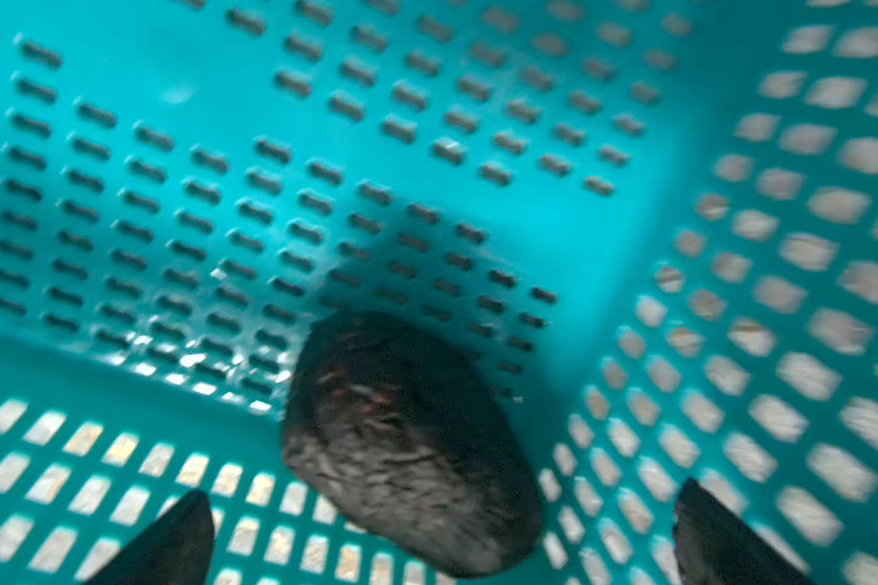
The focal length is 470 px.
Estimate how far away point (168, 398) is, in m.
0.15
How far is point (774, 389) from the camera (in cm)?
10.8
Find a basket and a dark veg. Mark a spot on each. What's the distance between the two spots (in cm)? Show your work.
Basket: pixel (233, 61), depth ≈ 12.4 cm
Dark veg: pixel (408, 438), depth ≈ 11.6 cm
Gap across the image ≈ 10.2 cm
Depth gap = 12.4 - 11.6 = 0.8 cm
Total distance = sqrt(gap across the image^2 + depth gap^2) = sqrt(10.2^2 + 0.8^2) = 10.2 cm
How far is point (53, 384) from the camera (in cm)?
14.9
